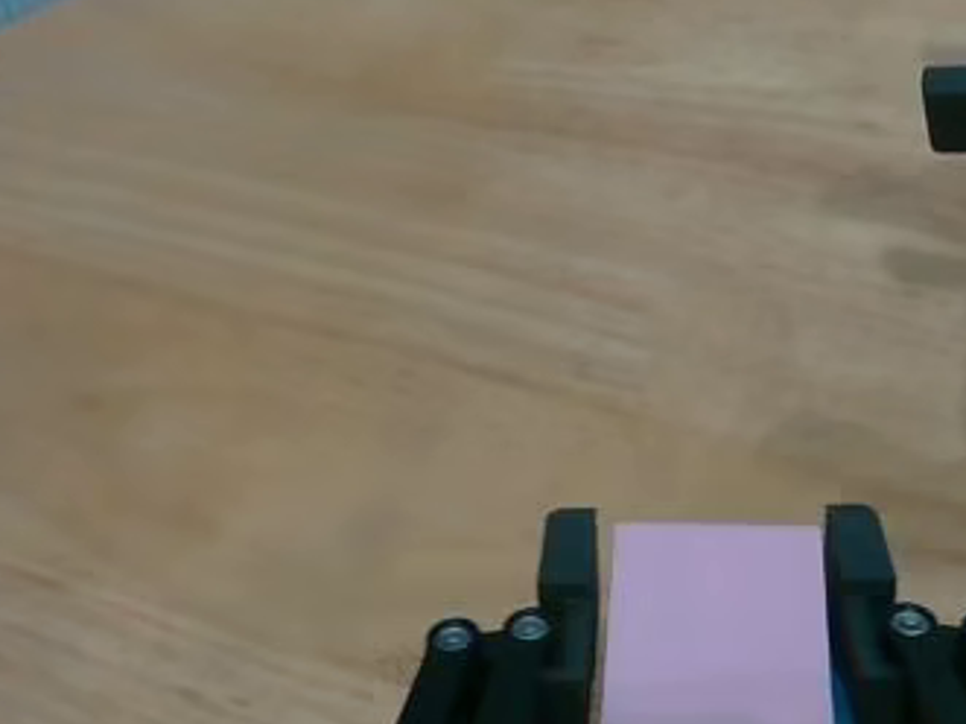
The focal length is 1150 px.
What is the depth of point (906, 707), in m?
0.136
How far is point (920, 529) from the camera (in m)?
0.257
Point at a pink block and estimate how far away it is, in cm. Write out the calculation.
Location: (716, 658)
Edges: (605, 642), (827, 642)
Span in pixels = 827 - 605 = 222 px
True span ≈ 2.7 cm
Depth = focal length · true span / span in pixels = 1150 · 2.7 / 222 = 14.0 cm
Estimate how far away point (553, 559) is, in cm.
15.8
